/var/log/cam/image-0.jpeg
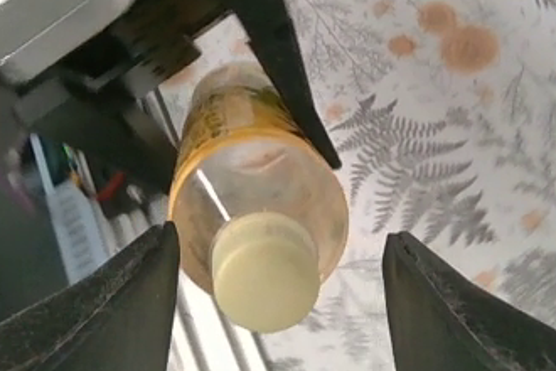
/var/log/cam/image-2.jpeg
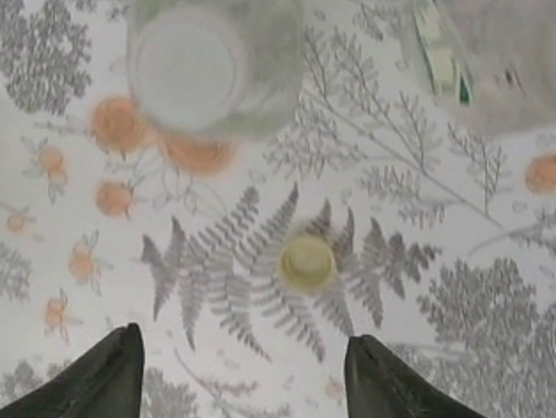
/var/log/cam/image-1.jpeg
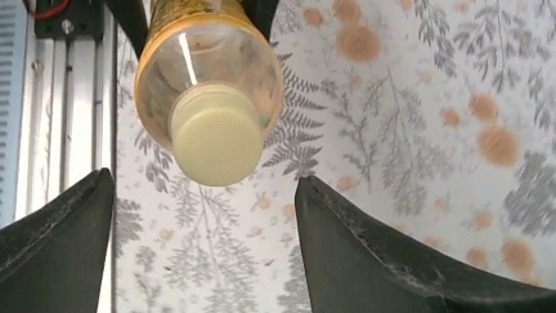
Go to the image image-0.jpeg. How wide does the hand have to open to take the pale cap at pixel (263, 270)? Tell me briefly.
The physical width of the pale cap at pixel (263, 270) comes out to 0.029 m.

